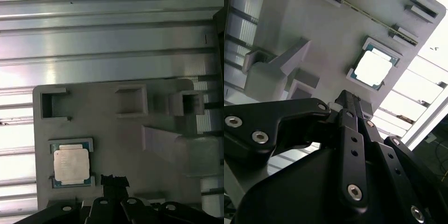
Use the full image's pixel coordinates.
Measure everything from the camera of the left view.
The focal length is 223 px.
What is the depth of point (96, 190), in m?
0.288
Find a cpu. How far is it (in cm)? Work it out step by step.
Location: (71, 165)
Endpoints: (71, 148), (71, 184)
Span in pixels = 184 − 148 = 36 px
Actual span ≈ 4.4 cm
Depth = focal length × actual span / span in pixels = 223 × 4.4 / 36 = 27.3 cm
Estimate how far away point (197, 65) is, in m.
0.312
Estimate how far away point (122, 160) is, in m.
0.294
